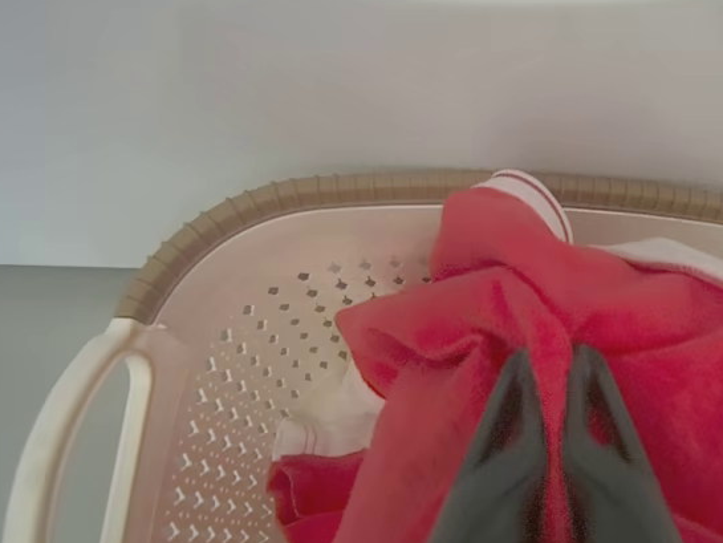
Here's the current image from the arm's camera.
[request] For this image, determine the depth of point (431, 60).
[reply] 22.3 centimeters
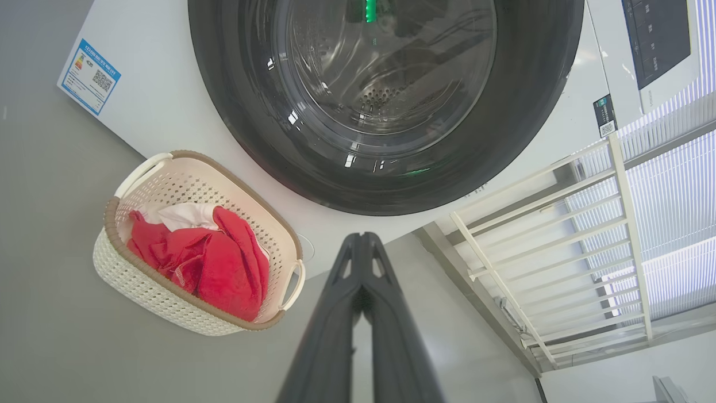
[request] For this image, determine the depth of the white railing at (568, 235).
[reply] 180.5 centimeters
